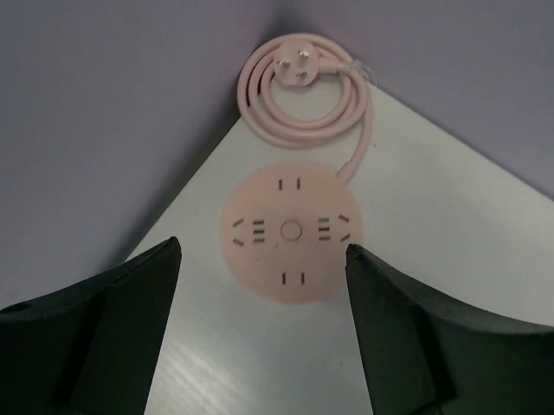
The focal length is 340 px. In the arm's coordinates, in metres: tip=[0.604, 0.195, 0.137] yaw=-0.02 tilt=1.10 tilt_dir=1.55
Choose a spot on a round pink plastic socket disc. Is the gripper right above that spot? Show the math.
Round pink plastic socket disc: pixel (292, 231)
Going straight down, the gripper lands at: (269, 264)
Offset right in the image ≈ 0.016 m
Offset up in the image ≈ 0.023 m
Image right, in the arm's axes = (cos(yaw), sin(yaw)) = (cos(-0.02), sin(-0.02)) = (1.000, -0.020)
Image up, in the arm's axes = (-sin(yaw), cos(yaw)) = (0.020, 1.000)
Move = offset right * image right + offset up * image up = 0.016 * (1.000, -0.020) + 0.023 * (0.020, 1.000) = (0.016, 0.023) m
Target = tip + move = (0.604, 0.195) + (0.016, 0.023) = (0.620, 0.218) m
Length of the move = sqrt(0.016^2 + 0.023^2) = 0.028 m
Lined up (within 0.02 m)? 0.028 >= 0.02, so no
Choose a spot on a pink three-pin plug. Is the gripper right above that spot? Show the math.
Pink three-pin plug: pixel (299, 67)
Going straight down, the gripper lands at: (269, 264)
Offset right in the image ≈ 0.021 m
Offset up in the image ≈ 0.152 m
Image right, in the arm's axes = (cos(yaw), sin(yaw)) = (cos(-0.02), sin(-0.02)) = (1.000, -0.020)
Image up, in the arm's axes = (-sin(yaw), cos(yaw)) = (0.020, 1.000)
Move = offset right * image right + offset up * image up = 0.021 * (1.000, -0.020) + 0.152 * (0.020, 1.000) = (0.024, 0.152) m
Target = tip + move = (0.604, 0.195) + (0.024, 0.152) = (0.628, 0.347) m
Length of the move = sqrt(0.024^2 + 0.152^2) = 0.154 m
Lined up (within 0.02 m)? 0.154 >= 0.02, so no
